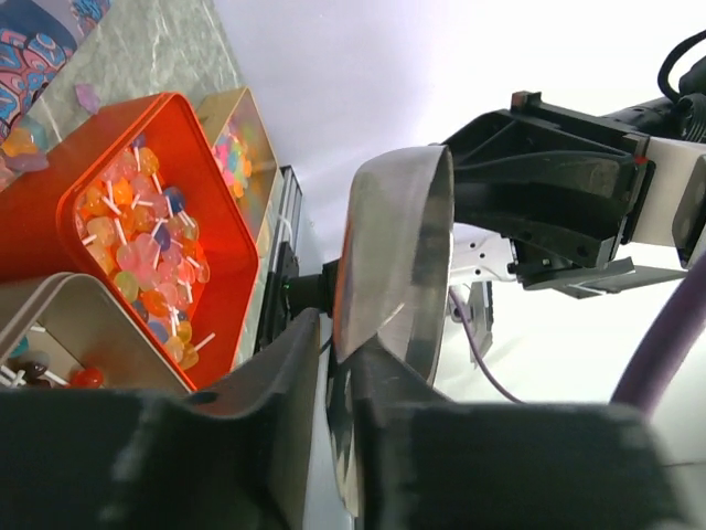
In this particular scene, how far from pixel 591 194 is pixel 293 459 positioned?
21.0cm

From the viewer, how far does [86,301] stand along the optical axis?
0.228 meters

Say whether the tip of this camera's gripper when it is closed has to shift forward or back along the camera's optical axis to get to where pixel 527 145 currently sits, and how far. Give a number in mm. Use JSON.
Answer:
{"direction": "forward", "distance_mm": 104}

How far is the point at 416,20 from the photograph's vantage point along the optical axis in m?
0.651

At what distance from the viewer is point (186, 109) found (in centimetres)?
34.6

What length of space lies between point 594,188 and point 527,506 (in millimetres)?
230

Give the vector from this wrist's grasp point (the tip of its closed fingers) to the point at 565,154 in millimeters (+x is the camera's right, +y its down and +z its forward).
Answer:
(118, -77, 75)

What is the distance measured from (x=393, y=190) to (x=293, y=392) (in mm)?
83

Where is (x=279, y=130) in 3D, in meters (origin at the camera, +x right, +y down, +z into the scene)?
(-0.130, -0.247, 0.780)

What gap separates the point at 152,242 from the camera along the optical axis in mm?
350

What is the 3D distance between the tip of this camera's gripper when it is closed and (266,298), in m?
0.479

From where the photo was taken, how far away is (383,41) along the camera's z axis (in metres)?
0.672

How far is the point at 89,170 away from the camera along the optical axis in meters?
0.235

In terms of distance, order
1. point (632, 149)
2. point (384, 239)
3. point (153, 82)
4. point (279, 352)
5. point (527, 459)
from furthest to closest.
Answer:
point (153, 82), point (632, 149), point (384, 239), point (279, 352), point (527, 459)

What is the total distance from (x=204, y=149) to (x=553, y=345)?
1228 millimetres

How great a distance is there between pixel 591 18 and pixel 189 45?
587 millimetres

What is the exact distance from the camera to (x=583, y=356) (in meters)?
1.343

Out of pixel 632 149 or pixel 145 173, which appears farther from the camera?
pixel 145 173

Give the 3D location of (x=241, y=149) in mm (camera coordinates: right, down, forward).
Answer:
(-144, -154, 560)

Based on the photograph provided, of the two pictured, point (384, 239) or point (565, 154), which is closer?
point (384, 239)

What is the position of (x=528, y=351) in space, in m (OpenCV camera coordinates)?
(0.547, 0.258, 1.326)

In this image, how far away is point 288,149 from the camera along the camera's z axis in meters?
0.809

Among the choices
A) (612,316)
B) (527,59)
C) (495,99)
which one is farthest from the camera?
(612,316)

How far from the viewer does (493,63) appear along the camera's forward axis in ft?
2.294

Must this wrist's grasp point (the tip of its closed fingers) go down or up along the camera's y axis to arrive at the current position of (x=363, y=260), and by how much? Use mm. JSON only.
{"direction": "up", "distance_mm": 20}

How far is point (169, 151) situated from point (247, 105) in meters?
0.196

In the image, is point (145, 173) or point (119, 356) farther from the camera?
point (145, 173)
